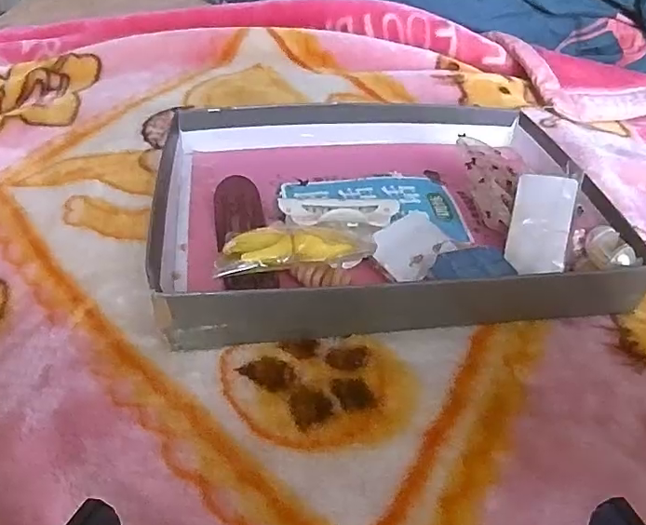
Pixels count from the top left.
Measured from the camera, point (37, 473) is 22.2 cm away.
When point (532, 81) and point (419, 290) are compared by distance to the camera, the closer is point (419, 290).
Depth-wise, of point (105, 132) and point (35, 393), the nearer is point (35, 393).
